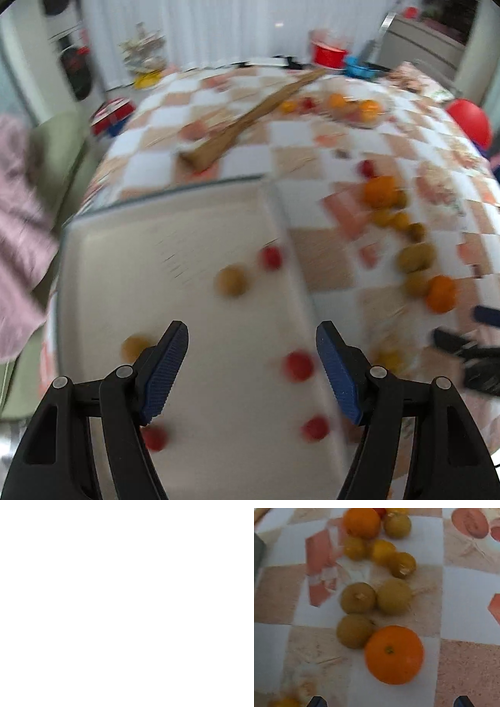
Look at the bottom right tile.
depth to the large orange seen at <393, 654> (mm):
120
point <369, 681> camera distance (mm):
144
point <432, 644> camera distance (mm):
147
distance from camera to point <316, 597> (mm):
182
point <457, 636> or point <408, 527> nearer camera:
point <457, 636>
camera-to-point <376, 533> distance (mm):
185
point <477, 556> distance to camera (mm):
173
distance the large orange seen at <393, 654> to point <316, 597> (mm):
97
